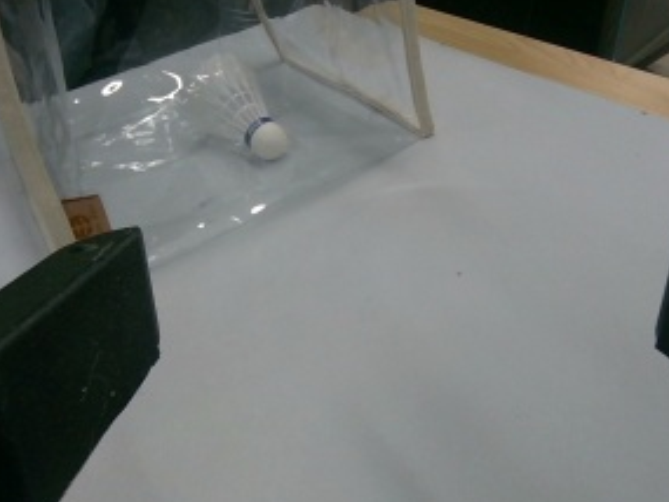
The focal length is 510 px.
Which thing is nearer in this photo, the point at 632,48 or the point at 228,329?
the point at 228,329

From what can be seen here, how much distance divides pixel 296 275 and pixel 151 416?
97 mm

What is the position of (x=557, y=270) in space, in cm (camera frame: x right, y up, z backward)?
(11.2, -1.0, -24.9)

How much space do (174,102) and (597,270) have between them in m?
0.372

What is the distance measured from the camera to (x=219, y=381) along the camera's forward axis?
0.233 meters

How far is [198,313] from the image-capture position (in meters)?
0.267

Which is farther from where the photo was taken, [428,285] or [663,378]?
[428,285]

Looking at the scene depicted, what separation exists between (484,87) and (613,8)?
1.229 metres

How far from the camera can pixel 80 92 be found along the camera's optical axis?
0.506m

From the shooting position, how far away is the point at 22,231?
34.5cm

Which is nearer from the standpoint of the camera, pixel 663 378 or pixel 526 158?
pixel 663 378

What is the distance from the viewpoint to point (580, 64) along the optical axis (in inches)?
17.67

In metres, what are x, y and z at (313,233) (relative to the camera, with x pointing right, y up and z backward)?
(-0.012, 0.010, -0.299)

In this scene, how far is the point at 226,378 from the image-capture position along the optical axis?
9.22 inches

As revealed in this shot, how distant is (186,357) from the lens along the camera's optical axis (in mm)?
247

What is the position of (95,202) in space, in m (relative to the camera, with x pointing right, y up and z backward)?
(-0.118, 0.024, -0.260)

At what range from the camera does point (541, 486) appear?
0.580 ft

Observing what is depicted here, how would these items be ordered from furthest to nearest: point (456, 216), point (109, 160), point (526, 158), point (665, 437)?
point (109, 160) → point (526, 158) → point (456, 216) → point (665, 437)

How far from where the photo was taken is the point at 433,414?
20.5 cm

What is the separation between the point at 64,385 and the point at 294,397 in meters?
0.160

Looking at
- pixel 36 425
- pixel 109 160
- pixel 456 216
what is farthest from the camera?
pixel 109 160

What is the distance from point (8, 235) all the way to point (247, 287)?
0.591ft

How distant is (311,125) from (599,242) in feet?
0.742
